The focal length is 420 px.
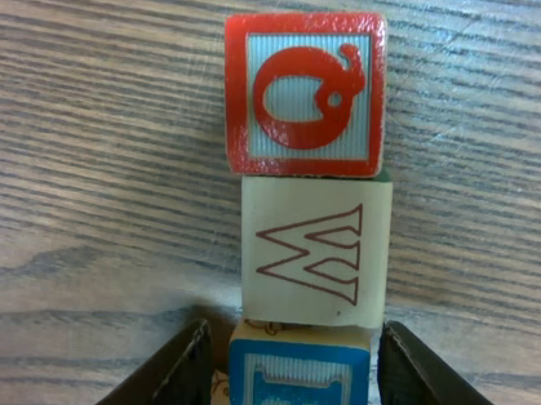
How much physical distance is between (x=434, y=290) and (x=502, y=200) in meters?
0.03

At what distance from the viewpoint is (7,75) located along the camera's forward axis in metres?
0.12

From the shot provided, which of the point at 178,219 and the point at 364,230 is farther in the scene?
the point at 178,219

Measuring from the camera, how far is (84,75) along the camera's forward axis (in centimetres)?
11.5

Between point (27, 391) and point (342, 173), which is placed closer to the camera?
point (342, 173)

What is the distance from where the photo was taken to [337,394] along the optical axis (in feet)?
0.29

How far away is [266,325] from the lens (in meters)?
0.09

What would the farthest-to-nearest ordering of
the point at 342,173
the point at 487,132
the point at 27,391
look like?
the point at 27,391 > the point at 487,132 > the point at 342,173

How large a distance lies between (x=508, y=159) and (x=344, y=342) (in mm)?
61

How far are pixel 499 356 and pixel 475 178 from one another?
50 mm

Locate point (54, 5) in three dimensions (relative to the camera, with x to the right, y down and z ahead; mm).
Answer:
(-57, -52, 112)

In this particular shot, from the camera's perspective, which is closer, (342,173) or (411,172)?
(342,173)

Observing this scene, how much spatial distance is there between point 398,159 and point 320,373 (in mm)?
55

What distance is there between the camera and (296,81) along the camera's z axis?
0.250 feet

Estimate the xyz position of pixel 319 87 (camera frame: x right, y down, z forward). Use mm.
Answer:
(9, -21, 76)

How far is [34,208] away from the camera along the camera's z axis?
126 millimetres

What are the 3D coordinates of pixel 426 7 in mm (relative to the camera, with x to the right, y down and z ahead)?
(38, -47, 97)

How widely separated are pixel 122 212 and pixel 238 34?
67 mm

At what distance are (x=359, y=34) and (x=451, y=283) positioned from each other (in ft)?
0.23

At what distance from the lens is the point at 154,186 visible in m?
0.12

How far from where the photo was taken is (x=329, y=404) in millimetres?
88

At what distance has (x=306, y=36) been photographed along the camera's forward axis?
74 millimetres

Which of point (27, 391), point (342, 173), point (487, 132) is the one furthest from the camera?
point (27, 391)
